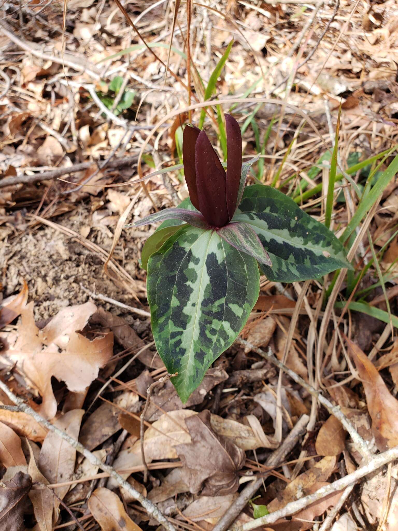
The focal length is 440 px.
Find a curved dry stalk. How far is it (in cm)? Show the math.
Location: (221, 102)
Opposite edges: (149, 133), (302, 110)
Size in pixels = sqrt((302 - 149)^2 + (133 - 110)^2) = 155 px
True size: about 8.5 cm
Distance = focal length * true size / size in pixels = 440 * 8.5 / 155 = 24.1 cm
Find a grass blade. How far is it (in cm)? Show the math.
Location: (332, 175)
Opposite edges: (328, 228), (340, 104)
Size in pixels = sqrt((340 - 328)^2 + (228 - 104)^2) = 125 px
True size: about 7.5 cm
Distance = focal length * true size / size in pixels = 440 * 7.5 / 125 = 26.4 cm
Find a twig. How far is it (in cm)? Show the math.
Location: (318, 395)
Opposite edges: (239, 337), (370, 453)
Size in pixels = sqrt((370 - 239)^2 + (453 - 337)^2) = 175 px
True size: about 10.2 cm
Distance = focal length * true size / size in pixels = 440 * 10.2 / 175 = 25.6 cm
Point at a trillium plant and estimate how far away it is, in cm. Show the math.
Location: (222, 256)
Opposite edges: (173, 384), (256, 159)
Size in pixels = sqrt((256 - 173)^2 + (384 - 159)^2) = 240 px
True size: about 12.4 cm
Distance = focal length * true size / size in pixels = 440 * 12.4 / 240 = 22.7 cm
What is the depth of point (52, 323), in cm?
29.4
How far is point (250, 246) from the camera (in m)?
0.21
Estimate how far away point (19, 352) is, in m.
0.29
